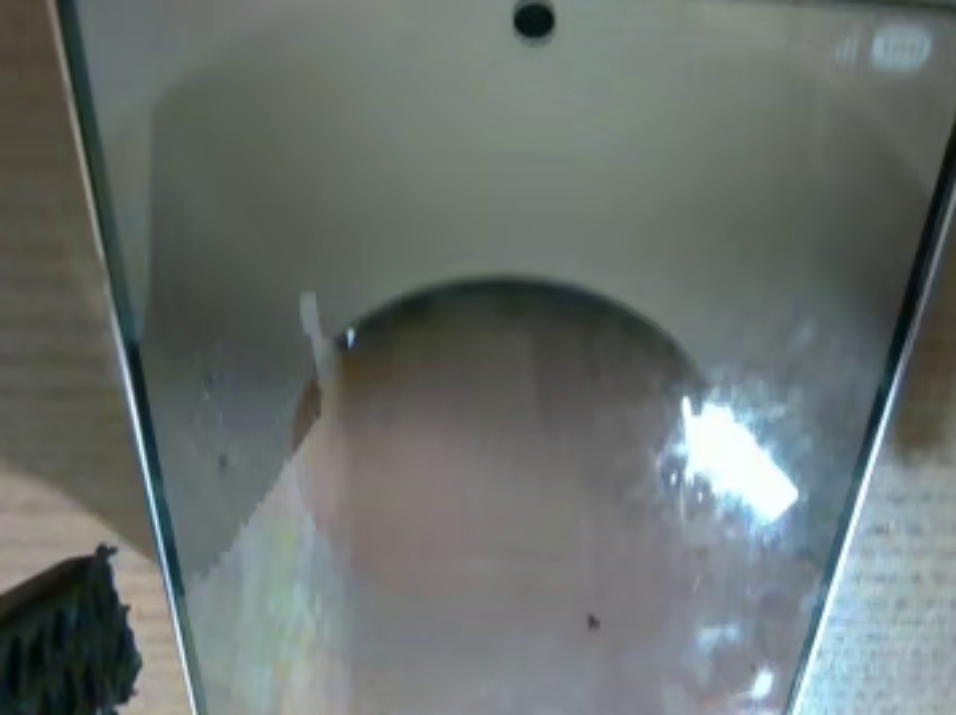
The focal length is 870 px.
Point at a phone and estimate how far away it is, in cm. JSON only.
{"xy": [523, 188], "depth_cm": 8.1}
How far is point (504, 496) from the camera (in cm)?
9.9
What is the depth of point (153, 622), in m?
0.11
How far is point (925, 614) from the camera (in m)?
0.12
